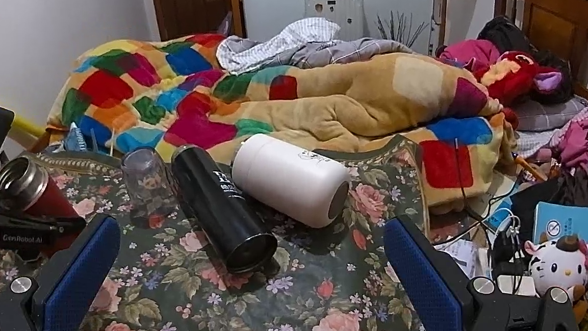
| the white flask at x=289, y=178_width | 3.2 inches |
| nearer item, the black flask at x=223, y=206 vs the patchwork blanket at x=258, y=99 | the black flask |
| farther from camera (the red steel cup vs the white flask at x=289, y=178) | the white flask |
